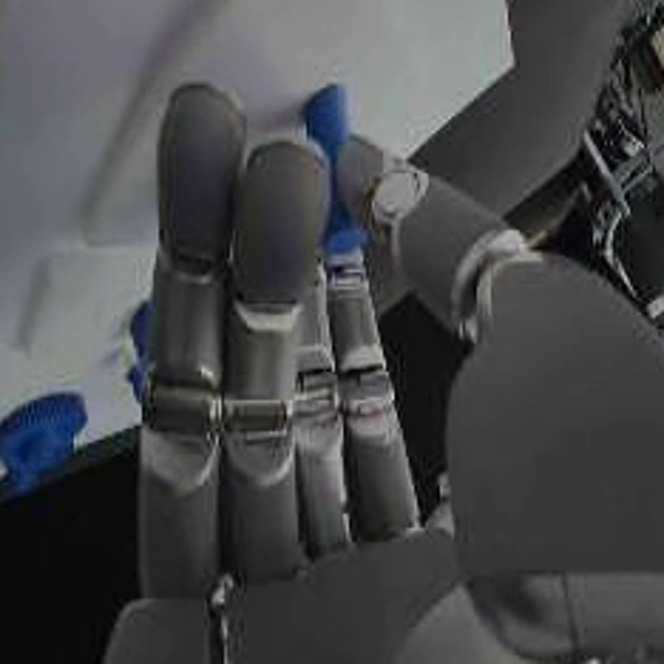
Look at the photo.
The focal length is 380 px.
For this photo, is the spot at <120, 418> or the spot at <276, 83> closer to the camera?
the spot at <276, 83>
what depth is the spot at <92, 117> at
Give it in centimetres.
about 8.9 centimeters
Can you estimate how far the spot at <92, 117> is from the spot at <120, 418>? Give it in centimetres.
about 26.6 centimeters
